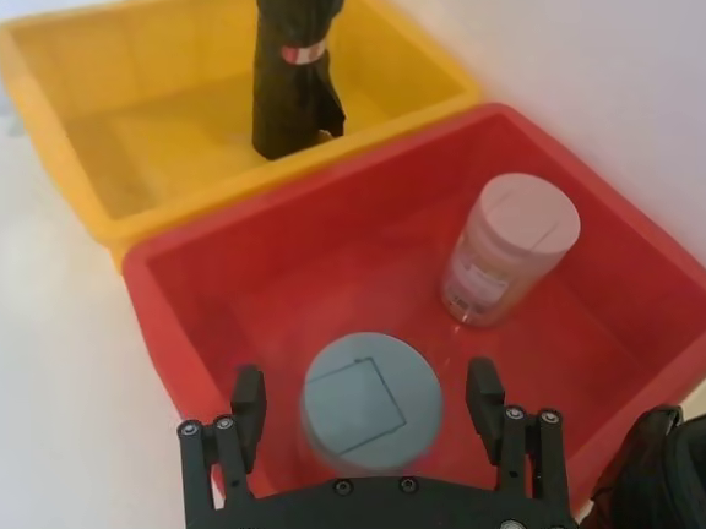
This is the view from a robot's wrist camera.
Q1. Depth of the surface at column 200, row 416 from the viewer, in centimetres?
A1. It's roughly 16.9 centimetres from the lens.

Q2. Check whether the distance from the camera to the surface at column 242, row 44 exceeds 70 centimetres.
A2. no

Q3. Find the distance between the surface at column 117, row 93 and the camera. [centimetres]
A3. Approximately 33.2 centimetres.

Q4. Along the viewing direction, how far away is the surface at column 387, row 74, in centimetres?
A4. Around 35.1 centimetres.

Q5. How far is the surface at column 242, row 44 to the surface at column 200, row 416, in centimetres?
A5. Looks like 29.2 centimetres.

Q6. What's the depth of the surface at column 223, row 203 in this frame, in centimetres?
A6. It's 22.2 centimetres away.

